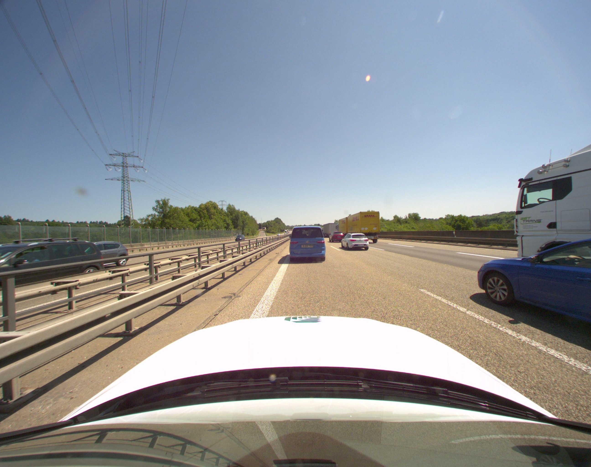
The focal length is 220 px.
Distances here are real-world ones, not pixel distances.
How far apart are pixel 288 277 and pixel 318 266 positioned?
102 inches

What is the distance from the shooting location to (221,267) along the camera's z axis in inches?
248

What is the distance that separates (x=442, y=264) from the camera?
9773 millimetres

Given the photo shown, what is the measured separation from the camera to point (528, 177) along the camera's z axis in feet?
23.2

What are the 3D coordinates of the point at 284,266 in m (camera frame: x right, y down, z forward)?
(-0.67, 1.52, 9.80)

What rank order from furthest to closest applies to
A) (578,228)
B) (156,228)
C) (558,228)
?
1. (156,228)
2. (558,228)
3. (578,228)

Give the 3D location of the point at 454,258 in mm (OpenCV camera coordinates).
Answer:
(8392, 1378, 11985)

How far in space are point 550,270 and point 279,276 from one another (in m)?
6.42

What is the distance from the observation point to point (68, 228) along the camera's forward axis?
23077 millimetres

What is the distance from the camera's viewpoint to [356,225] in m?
30.0

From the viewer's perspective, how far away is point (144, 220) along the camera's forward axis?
7215cm

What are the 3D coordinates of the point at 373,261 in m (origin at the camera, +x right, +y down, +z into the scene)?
(3.73, 1.45, 11.13)

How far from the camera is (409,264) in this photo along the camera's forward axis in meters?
10.0

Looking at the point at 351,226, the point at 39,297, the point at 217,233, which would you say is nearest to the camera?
the point at 39,297

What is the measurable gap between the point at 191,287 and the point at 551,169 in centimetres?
1013

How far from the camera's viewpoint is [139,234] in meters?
32.9

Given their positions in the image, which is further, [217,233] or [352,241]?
[217,233]

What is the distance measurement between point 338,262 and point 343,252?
18.3ft

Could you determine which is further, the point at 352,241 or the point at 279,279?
the point at 352,241

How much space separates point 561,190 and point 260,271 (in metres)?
9.50

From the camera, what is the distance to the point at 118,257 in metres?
4.09

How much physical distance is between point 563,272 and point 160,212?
9111 cm

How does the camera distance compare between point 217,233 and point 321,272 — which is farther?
point 217,233
